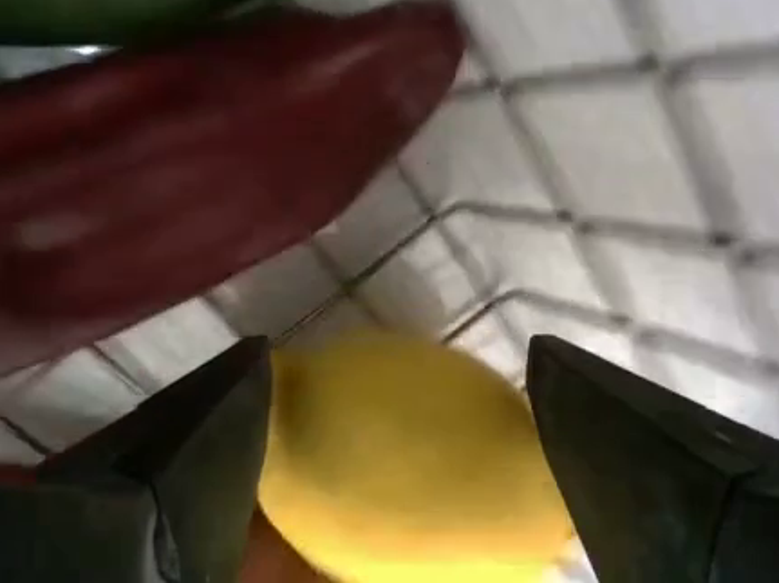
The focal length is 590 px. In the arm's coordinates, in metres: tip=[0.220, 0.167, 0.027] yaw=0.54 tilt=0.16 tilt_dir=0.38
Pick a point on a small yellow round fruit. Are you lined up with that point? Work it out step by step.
Small yellow round fruit: pixel (409, 495)
Where the gripper would land: (362, 285)
Gap right in the picture ≈ 0.000 m
Gap up in the picture ≈ -0.021 m
Picture right, in the arm's axes = (cos(yaw), sin(yaw)) = (cos(0.54), sin(0.54)) = (0.858, 0.514)
Picture up, in the arm's axes = (-sin(yaw), cos(yaw)) = (-0.514, 0.858)
Move = gap right · picture right + gap up · picture up = 0.000 · (0.858, 0.514) + (-0.021) · (-0.514, 0.858) = (0.011, -0.018) m
New position = tip + move = (0.220, 0.167) + (0.011, -0.018) = (0.231, 0.149) m
Length of the move = √(0.011² + (-0.018)²) = 0.021 m
Lined up (within 0.02 m)? 0.021 ≥ 0.02, so no
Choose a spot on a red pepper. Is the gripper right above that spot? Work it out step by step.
Red pepper: pixel (69, 195)
Where the gripper would land: (362, 285)
Gap right in the picture ≈ -0.056 m
Gap up in the picture ≈ 0.033 m
Picture right, in the arm's axes = (cos(yaw), sin(yaw)) = (cos(0.54), sin(0.54)) = (0.858, 0.514)
Picture up, in the arm's axes = (-sin(yaw), cos(yaw)) = (-0.514, 0.858)
Move = gap right · picture right + gap up · picture up = -0.056 · (0.858, 0.514) + 0.033 · (-0.514, 0.858) = (-0.065, 0.000) m
New position = tip + move = (0.220, 0.167) + (-0.065, 0.000) = (0.155, 0.167) m
Length of the move = √((-0.065)² + 0.000²) = 0.065 m
Lined up (within 0.02 m)? 0.065 ≥ 0.02, so no
